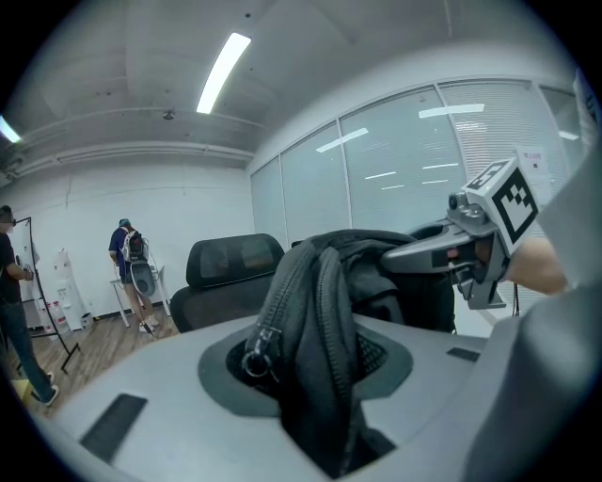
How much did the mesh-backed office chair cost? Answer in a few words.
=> Can't tell from the photo.
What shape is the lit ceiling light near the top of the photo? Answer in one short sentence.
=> It is a long, narrow rectangle.
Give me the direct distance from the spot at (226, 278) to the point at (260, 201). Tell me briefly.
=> About 241 centimeters, straight-line.
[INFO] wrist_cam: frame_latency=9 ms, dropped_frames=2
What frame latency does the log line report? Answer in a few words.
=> 9 ms
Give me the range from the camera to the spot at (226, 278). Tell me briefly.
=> 45 centimeters.
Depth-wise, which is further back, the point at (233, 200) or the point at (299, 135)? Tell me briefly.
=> The point at (233, 200).
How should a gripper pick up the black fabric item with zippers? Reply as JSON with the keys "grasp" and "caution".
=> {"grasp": "pinch a thick fold of the fabric near the top and lift slowly", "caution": "it is soft and may sag or snag at the zipper"}
